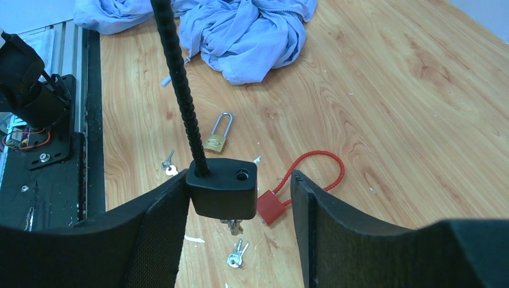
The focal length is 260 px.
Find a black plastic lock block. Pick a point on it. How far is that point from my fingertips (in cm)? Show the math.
Where the fingertips would meet: at (241, 176), depth ≈ 14.9 cm
Black plastic lock block: at (223, 191), depth ≈ 12.3 cm
Ahead = object depth - fingertip depth = 12.3 - 14.9 = -2.6 cm
Right of the fingertips ≈ -0.8 cm
Down from the fingertips ≈ 0.4 cm
Straight-line distance = √(ahead² + right² + down²) = √((-2.6)² + (-0.8)² + 0.4²) = 2.7 cm
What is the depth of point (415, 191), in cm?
33.2
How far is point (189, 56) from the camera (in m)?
0.479
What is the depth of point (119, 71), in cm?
51.0
